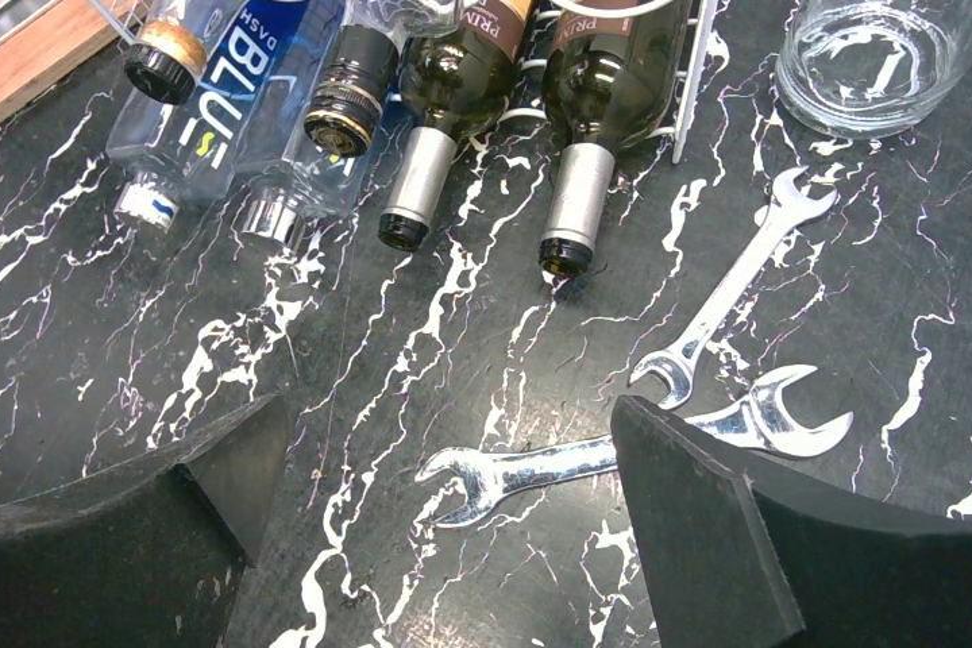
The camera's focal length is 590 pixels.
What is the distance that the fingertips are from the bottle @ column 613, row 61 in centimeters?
~25 centimetres.
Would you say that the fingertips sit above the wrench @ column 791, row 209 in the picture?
No.
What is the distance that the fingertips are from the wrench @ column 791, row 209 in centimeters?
~29 centimetres.
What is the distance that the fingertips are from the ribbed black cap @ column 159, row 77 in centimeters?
~21 centimetres.
